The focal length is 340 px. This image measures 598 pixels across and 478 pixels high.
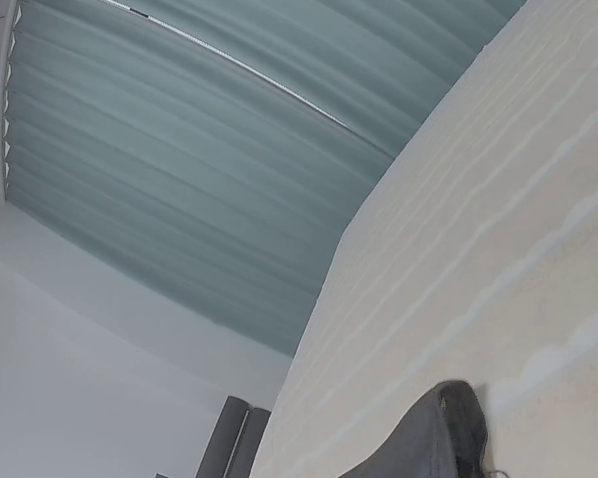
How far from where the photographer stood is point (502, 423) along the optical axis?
12.1 centimetres

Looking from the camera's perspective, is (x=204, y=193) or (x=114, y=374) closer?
(x=204, y=193)

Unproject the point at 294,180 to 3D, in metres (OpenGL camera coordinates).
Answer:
(-0.027, 0.293, -1.827)

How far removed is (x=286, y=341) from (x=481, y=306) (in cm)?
241.0

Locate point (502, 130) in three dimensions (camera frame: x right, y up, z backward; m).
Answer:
(0.217, 0.135, -0.345)

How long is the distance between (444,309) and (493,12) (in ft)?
4.883

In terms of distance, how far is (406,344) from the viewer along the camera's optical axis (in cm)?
27.3

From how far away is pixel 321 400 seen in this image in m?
0.429

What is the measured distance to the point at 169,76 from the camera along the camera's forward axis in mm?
1746

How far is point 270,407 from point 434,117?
2006 mm

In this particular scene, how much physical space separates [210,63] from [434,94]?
1.029 metres

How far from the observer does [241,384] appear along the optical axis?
2253 mm

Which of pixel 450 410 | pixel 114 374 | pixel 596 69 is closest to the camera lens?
pixel 450 410

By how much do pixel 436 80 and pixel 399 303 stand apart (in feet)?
4.447

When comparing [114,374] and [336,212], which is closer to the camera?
[336,212]

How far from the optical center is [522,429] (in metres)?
0.108

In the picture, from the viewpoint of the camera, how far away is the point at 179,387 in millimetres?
2308

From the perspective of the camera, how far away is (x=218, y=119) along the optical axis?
1787 mm

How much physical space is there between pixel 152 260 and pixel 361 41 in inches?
72.75

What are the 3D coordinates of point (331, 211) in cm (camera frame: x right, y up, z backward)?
(16.3, 14.6, -184.8)

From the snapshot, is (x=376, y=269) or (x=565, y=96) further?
(x=376, y=269)

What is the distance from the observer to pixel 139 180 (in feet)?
6.986

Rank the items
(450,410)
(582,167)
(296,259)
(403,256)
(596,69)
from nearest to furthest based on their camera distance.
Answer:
(450,410), (582,167), (596,69), (403,256), (296,259)
